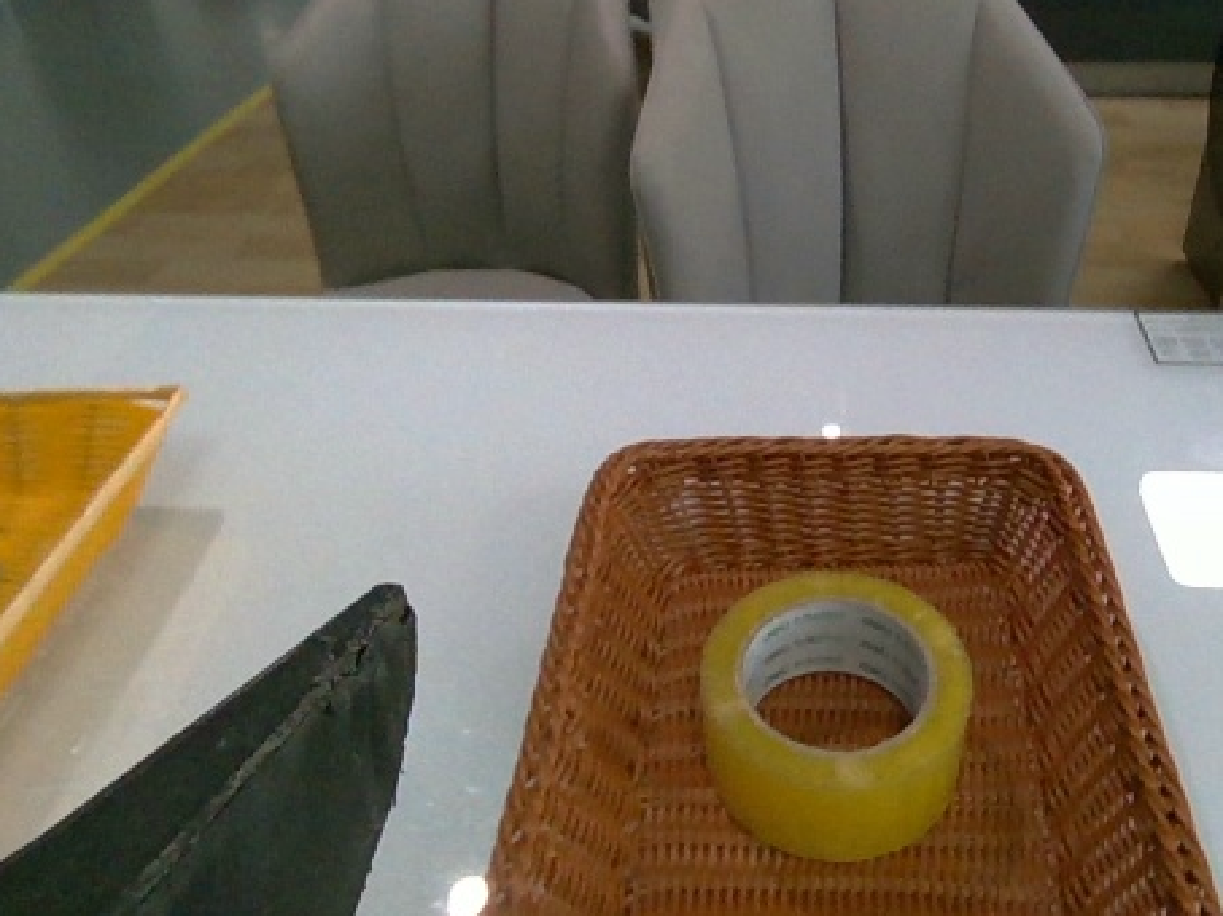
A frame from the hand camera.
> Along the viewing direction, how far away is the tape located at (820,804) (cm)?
About 40.4 centimetres from the camera.
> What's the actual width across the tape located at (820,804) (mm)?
Somewhere near 103 millimetres.
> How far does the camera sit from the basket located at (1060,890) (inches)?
16.4 inches from the camera.
